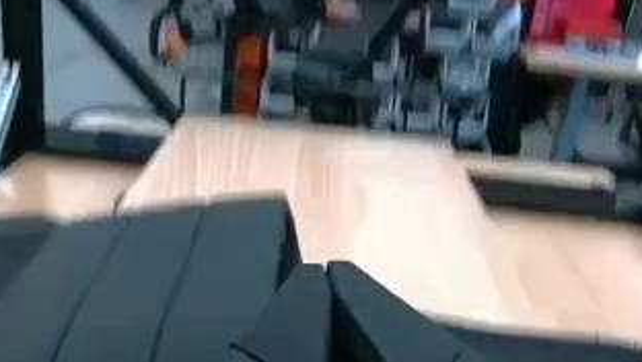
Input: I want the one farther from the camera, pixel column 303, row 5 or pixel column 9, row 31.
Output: Pixel column 9, row 31
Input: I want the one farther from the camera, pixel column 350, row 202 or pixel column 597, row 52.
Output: Pixel column 597, row 52
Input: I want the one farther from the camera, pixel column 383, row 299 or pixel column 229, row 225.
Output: Pixel column 229, row 225
